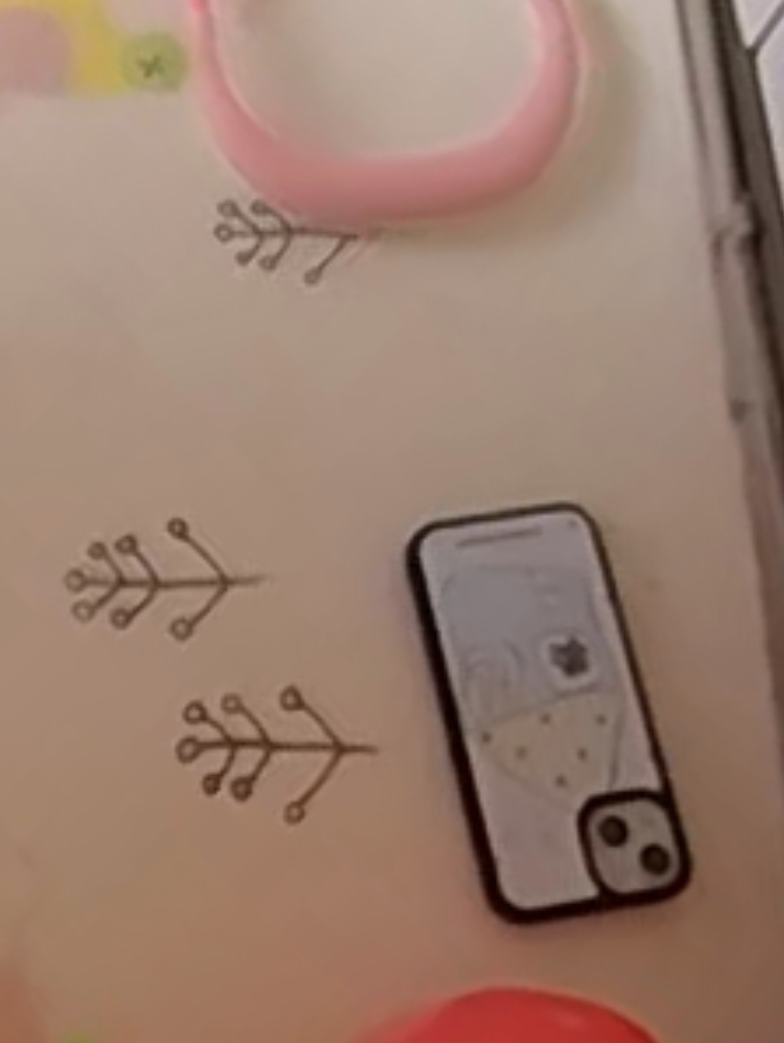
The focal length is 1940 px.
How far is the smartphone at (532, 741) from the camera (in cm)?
70.9
